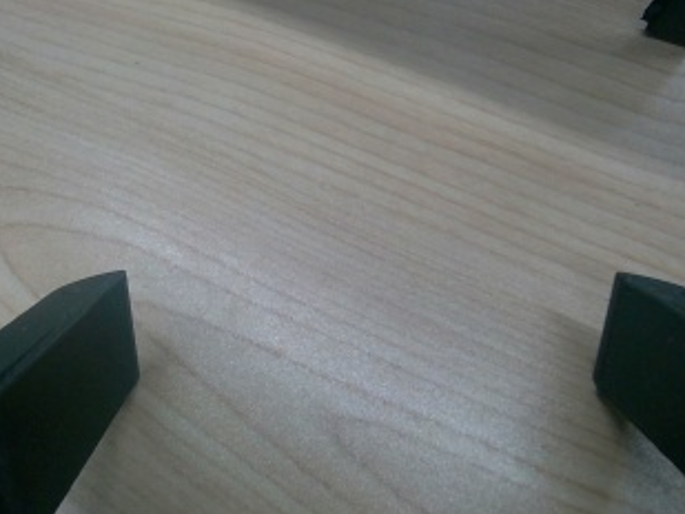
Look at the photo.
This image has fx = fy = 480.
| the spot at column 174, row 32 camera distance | 11.0 cm. |
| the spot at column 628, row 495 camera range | 6.9 cm. |
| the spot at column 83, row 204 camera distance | 8.8 cm. |
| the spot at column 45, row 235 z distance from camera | 8.5 cm. |
